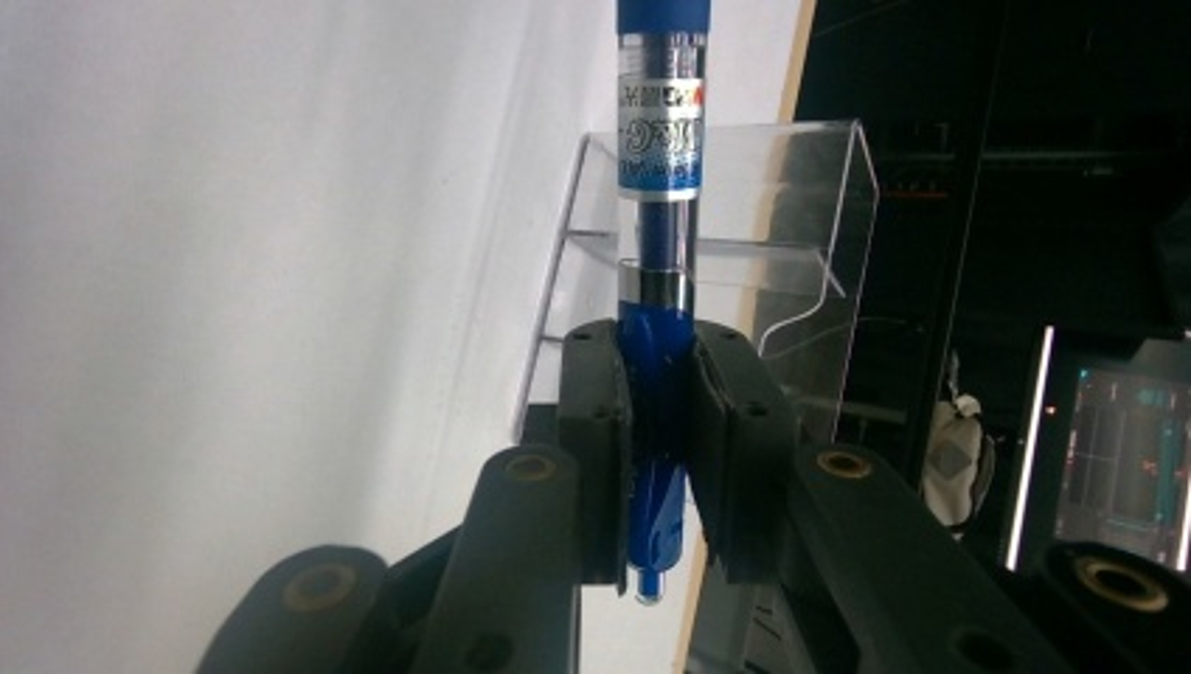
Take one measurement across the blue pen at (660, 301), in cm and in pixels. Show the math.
True span: about 1.1 cm
Endpoints: (622, 301), (692, 301)
Span in pixels = 692 - 622 = 70 px
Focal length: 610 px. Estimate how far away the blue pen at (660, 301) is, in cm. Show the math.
Distance from the camera = focal length * true span / span in pixels = 610 * 1.1 / 70 = 9.6 cm
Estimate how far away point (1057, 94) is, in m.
1.505
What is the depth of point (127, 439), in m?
0.122
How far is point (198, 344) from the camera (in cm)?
13.0
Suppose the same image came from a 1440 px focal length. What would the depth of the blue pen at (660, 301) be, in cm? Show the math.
Distance from the camera = focal length * true span / span in pixels = 1440 * 1.1 / 70 = 22.6 cm
